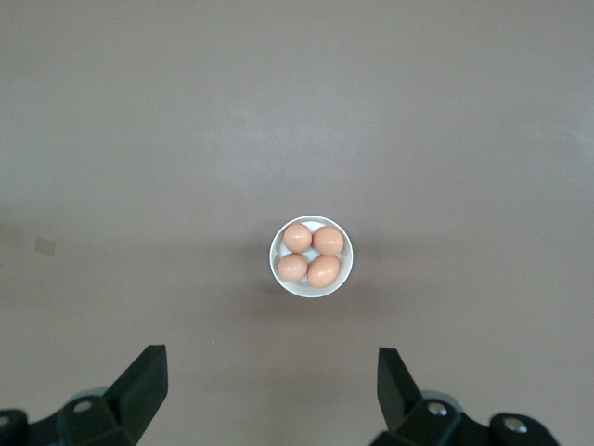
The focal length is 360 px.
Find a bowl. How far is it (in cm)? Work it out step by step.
Pixel: (300, 288)
Edge pixels: (269, 256), (353, 256)
Apparent size = 353 − 269 = 84 px
Actual size ≈ 12.2 cm
Depth = focal length × actual size / apparent size = 360 × 12.2 / 84 = 52.3 cm
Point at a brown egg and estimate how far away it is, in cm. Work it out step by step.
Pixel: (325, 268)
Edge pixels: (323, 255), (323, 286)
Apparent size = 286 − 255 = 31 px
Actual size ≈ 4.4 cm
Depth = focal length × actual size / apparent size = 360 × 4.4 / 31 = 51.1 cm
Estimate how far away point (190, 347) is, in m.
0.580
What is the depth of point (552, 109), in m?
0.541
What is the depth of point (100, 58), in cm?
52.6
